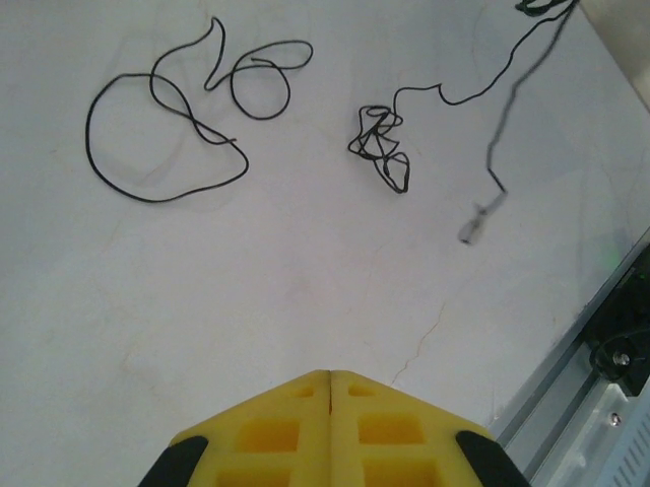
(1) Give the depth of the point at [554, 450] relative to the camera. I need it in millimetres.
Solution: 291 millimetres
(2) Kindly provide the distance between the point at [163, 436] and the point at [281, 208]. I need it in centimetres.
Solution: 14.2 centimetres
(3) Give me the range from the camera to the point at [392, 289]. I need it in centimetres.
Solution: 27.3 centimetres
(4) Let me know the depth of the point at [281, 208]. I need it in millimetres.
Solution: 256 millimetres
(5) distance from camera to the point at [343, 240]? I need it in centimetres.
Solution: 26.8 centimetres
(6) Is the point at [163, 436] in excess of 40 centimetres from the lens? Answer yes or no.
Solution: No
